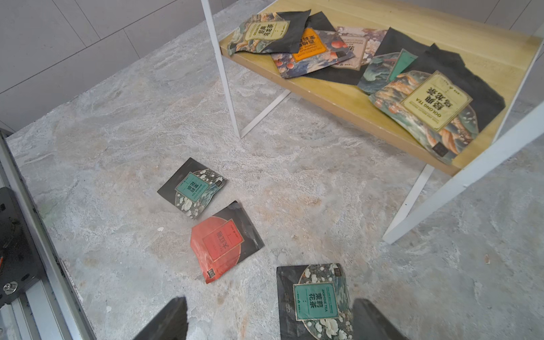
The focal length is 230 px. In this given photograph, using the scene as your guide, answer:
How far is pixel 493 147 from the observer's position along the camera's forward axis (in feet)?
0.494

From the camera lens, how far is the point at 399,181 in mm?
354

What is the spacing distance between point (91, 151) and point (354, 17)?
501 mm

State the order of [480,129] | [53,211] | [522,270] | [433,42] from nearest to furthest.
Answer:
1. [480,129]
2. [433,42]
3. [522,270]
4. [53,211]

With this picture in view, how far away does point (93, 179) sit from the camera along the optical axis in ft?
1.328

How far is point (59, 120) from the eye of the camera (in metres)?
0.497

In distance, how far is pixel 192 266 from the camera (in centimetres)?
31.2

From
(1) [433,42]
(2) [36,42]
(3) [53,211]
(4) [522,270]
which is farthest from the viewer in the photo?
(2) [36,42]

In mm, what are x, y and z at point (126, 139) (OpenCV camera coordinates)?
(-289, -56, 449)

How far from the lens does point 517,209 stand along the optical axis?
0.319 m

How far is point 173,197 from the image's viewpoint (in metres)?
0.369

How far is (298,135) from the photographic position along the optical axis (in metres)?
0.420

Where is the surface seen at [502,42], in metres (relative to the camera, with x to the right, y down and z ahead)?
(0.237, -0.122, 0.242)

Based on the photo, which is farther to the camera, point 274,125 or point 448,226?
point 274,125

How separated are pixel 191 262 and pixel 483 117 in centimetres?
35.2

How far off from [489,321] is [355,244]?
0.511 feet

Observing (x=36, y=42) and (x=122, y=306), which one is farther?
(x=36, y=42)

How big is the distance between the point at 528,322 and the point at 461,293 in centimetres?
6.4

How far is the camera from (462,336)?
0.817ft

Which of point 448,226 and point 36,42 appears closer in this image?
point 448,226

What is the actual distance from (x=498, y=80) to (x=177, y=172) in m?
0.423

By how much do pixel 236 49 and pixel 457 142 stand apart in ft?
0.776

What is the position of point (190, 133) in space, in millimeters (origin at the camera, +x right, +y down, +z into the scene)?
(-159, -65, 444)
